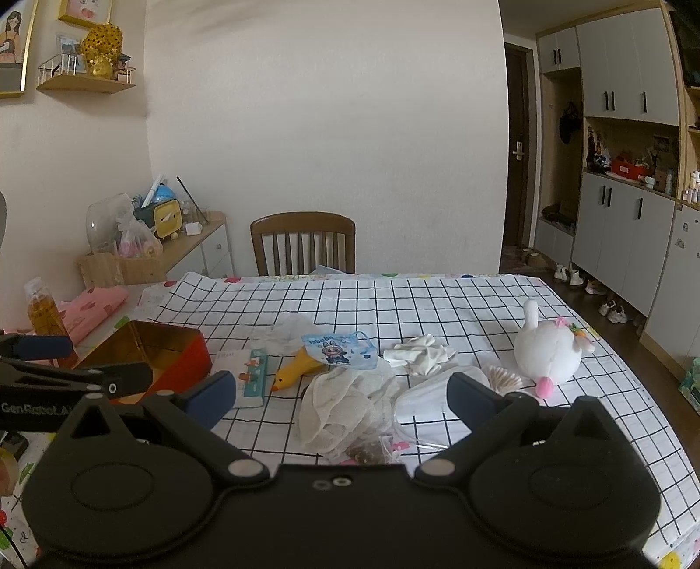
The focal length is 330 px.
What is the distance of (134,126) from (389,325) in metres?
1.328

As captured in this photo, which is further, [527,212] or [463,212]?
[527,212]

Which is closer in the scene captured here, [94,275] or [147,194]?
[94,275]

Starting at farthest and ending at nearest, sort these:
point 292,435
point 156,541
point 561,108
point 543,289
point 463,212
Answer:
point 561,108, point 463,212, point 543,289, point 292,435, point 156,541

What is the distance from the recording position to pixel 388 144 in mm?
1223

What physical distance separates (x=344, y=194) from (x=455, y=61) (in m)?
0.784

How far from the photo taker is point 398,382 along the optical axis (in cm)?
43.9

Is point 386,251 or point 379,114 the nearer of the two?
point 379,114

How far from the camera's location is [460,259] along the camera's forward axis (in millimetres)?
1453

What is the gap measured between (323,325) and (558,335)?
0.387m

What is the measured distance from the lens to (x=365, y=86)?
1.111m

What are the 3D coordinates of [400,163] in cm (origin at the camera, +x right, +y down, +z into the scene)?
(23.4, -56.5, 125.8)

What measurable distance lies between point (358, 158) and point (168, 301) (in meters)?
0.945

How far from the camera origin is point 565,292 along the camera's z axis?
2.149 metres

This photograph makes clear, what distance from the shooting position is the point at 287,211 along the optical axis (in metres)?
1.346

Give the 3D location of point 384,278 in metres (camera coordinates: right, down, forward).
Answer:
(0.092, -0.047, 0.740)

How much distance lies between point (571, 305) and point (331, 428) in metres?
2.375

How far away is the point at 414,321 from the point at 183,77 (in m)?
1.375

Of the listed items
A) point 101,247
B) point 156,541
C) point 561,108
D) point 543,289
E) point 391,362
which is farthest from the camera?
point 561,108

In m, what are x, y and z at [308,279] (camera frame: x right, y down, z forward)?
(-0.083, -0.046, 0.758)

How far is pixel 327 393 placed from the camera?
14.41 inches

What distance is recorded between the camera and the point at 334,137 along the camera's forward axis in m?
1.208

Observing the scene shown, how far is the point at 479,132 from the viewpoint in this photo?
1187mm
